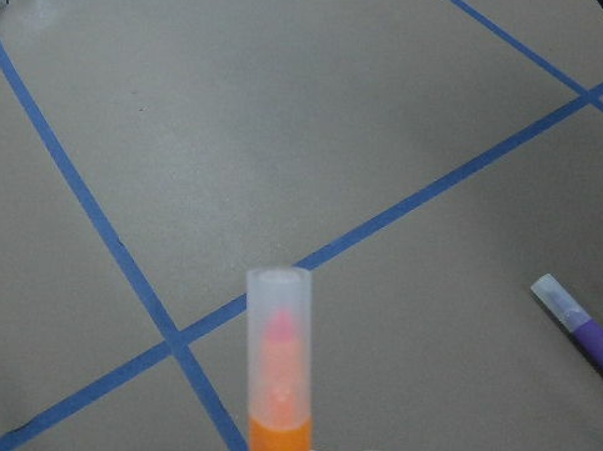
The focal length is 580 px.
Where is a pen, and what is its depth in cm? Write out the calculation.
Position in the image: (279, 291)
Edge pixels: (249, 374), (309, 374)
Size in the image = 309 - 249 = 60 px
Actual size ≈ 1.6 cm
Depth = focal length · actual size / size in the image = 580 · 1.6 / 60 = 15.5 cm
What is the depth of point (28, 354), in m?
0.350
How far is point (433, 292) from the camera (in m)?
0.377
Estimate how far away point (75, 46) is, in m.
0.516
